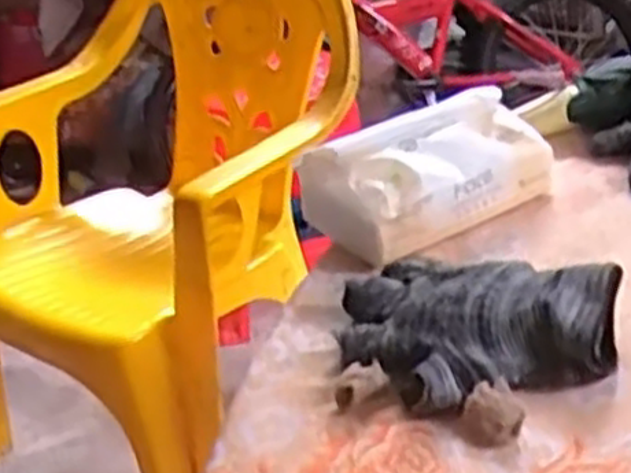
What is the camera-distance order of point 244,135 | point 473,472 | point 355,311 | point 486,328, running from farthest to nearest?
1. point 244,135
2. point 355,311
3. point 486,328
4. point 473,472

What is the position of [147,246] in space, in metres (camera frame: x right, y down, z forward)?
(-0.244, 0.012, 1.425)

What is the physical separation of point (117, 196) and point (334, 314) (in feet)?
3.484

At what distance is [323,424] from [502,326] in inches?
3.83

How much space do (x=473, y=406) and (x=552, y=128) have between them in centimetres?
31.2

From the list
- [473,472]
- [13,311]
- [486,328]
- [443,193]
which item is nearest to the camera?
[473,472]

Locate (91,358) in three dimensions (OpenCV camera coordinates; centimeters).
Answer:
(-28.7, 15.6, 127.2)

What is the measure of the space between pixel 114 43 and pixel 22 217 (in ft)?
1.004

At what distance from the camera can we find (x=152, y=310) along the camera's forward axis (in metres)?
1.217

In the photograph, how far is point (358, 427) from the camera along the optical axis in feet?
1.440

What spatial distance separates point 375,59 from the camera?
7.396 ft

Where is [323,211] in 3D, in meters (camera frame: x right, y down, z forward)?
(0.005, -0.016, 0.579)

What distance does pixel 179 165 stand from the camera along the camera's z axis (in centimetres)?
159.5

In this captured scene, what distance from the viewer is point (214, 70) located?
4.944ft

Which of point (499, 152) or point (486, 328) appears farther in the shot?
point (499, 152)

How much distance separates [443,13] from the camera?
7.268ft

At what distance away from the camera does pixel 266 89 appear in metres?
1.487

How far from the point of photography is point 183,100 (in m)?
1.577

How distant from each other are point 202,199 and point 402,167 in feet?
1.923

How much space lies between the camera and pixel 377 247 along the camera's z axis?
0.542 meters

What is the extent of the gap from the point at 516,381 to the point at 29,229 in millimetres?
1121

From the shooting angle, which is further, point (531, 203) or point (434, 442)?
point (531, 203)

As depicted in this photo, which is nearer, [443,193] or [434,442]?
[434,442]
